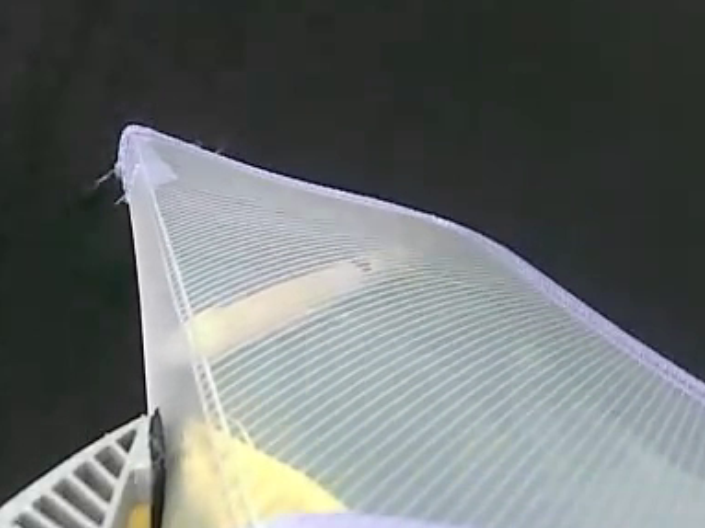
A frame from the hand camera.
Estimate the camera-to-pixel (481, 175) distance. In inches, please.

14.2 inches.

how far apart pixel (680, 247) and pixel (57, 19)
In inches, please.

10.9 inches.

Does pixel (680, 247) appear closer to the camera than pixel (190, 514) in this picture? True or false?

False.

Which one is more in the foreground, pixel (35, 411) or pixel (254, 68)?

Pixel (35, 411).

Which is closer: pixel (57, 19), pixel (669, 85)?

Pixel (57, 19).

